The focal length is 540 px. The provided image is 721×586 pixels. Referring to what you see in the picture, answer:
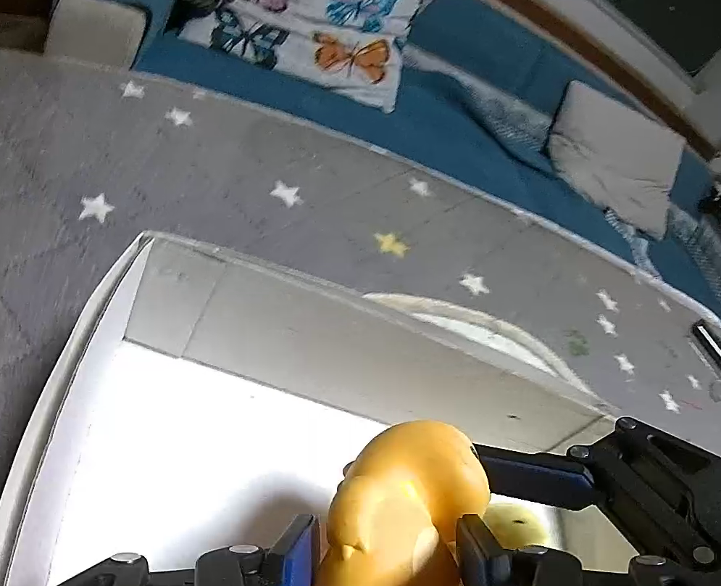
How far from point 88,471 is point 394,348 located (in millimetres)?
143

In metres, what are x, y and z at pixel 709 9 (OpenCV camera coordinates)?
(1.826, -1.675, 2.195)

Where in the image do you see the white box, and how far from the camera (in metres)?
(45, 410), 0.134 metres

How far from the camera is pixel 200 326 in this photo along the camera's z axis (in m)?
0.229

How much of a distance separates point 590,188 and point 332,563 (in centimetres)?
193.9

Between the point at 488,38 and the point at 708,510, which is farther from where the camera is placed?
the point at 488,38

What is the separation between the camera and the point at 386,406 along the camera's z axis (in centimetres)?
26.7

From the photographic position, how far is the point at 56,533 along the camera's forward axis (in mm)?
159

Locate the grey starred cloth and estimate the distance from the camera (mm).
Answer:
[23,178], 281 mm

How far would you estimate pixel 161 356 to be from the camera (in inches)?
9.45

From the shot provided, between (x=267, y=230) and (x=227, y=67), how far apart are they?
1028mm

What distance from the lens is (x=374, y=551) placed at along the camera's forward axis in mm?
124

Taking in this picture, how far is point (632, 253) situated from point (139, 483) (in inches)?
71.18

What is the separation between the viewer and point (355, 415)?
0.271 m

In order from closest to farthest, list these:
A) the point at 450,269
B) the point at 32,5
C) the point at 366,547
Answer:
the point at 366,547 < the point at 450,269 < the point at 32,5

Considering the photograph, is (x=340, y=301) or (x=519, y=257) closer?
(x=340, y=301)

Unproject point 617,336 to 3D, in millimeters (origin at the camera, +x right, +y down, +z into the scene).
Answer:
(254, 35, 492)

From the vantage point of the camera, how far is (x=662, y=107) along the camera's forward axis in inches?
90.45

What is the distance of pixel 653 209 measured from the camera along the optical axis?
1.895m
